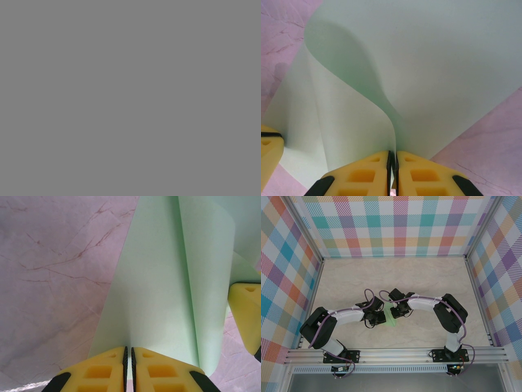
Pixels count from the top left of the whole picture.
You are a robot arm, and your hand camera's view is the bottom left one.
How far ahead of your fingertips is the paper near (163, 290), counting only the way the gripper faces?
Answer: 1.3 centimeters.
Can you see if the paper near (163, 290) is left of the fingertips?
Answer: No.
